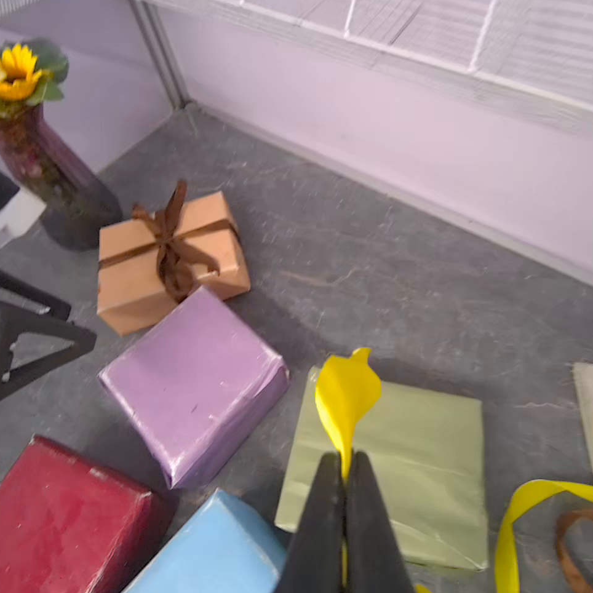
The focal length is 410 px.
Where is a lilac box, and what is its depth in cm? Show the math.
Pixel: (198, 381)
Opposite edges: (148, 331), (242, 441)
Size in the image = √((242 − 148)² + (441 − 331)²) = 145 px
True size ≈ 14.6 cm
Depth = focal length × true size / size in the image = 410 × 14.6 / 145 = 41.3 cm
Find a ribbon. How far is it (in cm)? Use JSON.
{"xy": [178, 256], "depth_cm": 51.5}
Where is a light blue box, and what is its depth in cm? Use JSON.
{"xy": [210, 579], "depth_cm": 31.5}
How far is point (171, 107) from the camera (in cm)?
84.7
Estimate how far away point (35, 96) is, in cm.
46.8
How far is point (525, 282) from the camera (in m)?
0.54
